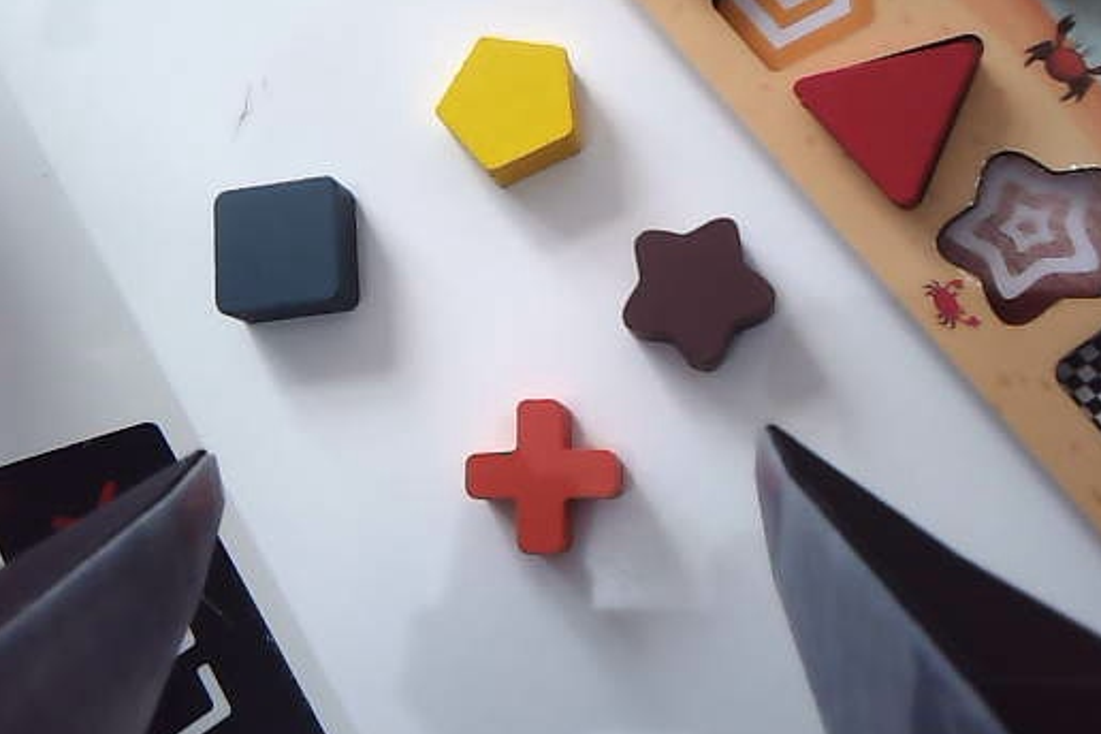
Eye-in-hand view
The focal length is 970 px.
(1) With left and right reversed by mistake, which of the dark slate-blue cube seen at column 284, row 233 or the yellow pentagon block seen at column 508, row 103 would be picked as 'the one on the left'?
Solution: the yellow pentagon block
(2) After rotating the picture half a turn, is the dark slate-blue cube seen at column 284, row 233 on the left or right of the yellow pentagon block seen at column 508, row 103?
Solution: right
